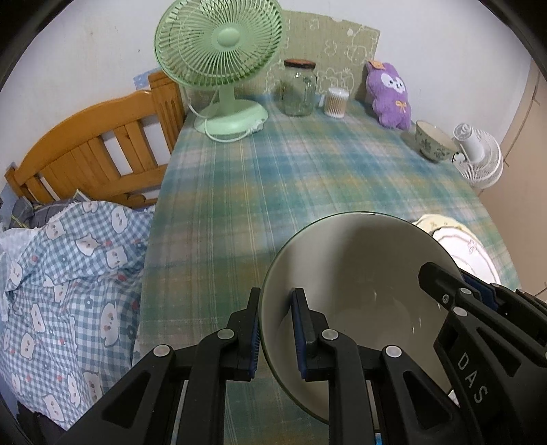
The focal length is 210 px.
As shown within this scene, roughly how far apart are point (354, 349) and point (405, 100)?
63.9cm

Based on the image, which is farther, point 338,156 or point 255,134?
point 255,134

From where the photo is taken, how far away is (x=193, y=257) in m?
0.239

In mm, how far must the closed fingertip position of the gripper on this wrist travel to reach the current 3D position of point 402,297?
96

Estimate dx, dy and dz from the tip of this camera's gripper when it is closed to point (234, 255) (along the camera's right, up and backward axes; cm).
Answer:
(-4.8, 1.5, -11.2)

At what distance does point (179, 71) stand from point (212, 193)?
21.6 cm

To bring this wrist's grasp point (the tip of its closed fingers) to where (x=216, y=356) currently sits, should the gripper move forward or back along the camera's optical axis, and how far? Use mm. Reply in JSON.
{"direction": "back", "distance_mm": 67}

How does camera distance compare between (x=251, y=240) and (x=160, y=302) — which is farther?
(x=251, y=240)

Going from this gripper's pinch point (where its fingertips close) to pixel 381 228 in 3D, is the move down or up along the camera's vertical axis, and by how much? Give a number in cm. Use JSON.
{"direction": "up", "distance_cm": 4.2}

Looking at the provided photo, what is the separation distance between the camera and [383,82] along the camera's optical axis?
0.397m

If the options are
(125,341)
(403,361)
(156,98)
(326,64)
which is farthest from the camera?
(326,64)

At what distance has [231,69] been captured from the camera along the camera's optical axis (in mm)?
252

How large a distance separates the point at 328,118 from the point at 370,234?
0.442 m

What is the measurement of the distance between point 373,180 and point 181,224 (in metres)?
0.313

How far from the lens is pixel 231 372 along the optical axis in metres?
0.064

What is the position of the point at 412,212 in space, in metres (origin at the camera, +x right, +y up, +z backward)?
(0.225, 0.043, -0.292)

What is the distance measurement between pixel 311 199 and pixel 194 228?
16.6 cm

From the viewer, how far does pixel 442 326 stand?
0.291ft

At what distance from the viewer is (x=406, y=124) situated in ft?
1.473

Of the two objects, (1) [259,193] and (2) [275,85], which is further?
(2) [275,85]

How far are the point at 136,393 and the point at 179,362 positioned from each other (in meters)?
0.023

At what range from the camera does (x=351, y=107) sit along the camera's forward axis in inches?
20.00

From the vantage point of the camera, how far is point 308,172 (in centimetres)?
32.7

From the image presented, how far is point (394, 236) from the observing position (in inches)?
4.90

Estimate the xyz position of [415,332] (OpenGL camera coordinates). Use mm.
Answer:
(103, -69, -119)

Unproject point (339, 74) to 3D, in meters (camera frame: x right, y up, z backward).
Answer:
(0.184, 0.477, -0.453)

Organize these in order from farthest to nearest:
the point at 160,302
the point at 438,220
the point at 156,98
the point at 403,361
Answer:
the point at 156,98 > the point at 438,220 > the point at 160,302 > the point at 403,361
